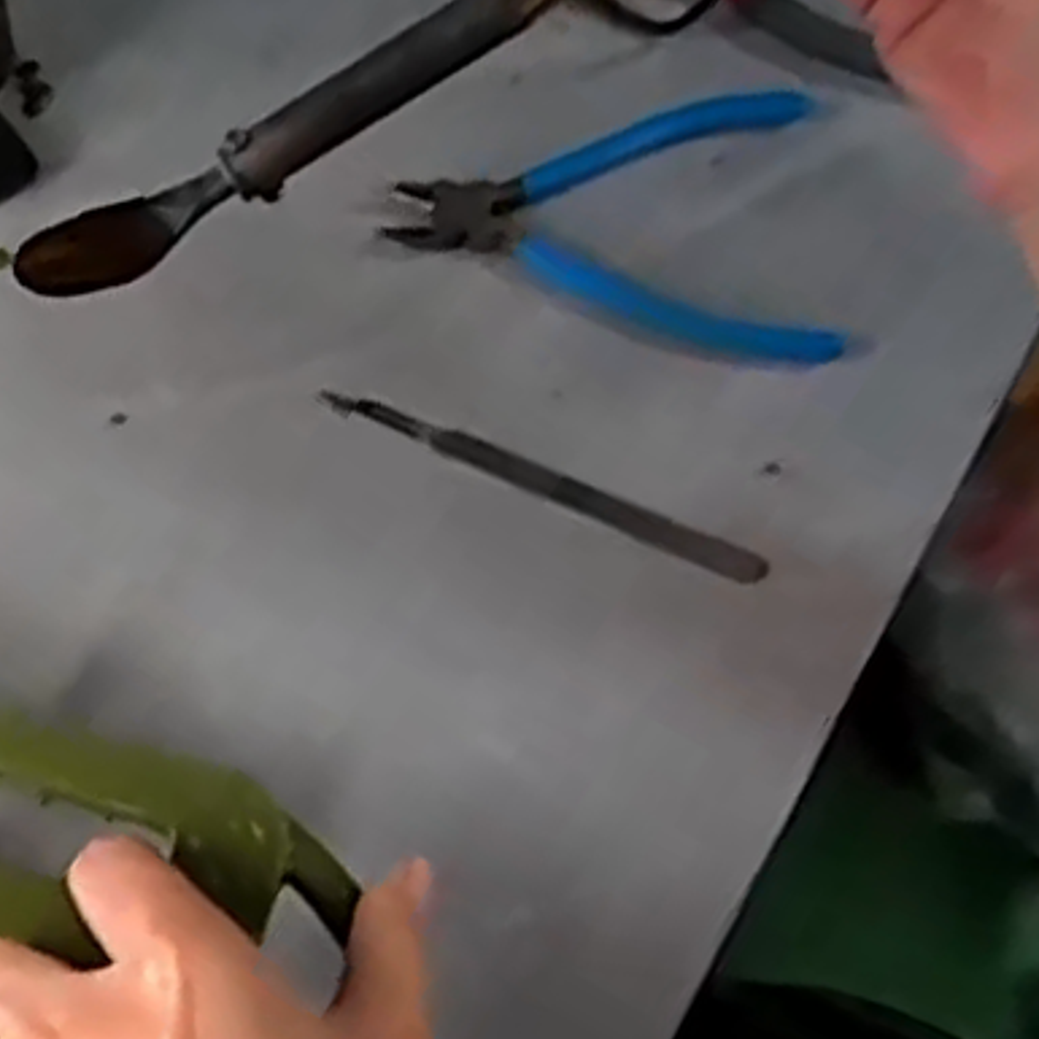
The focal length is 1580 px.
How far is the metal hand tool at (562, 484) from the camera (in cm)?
48.4
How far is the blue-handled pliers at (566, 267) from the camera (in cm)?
53.0
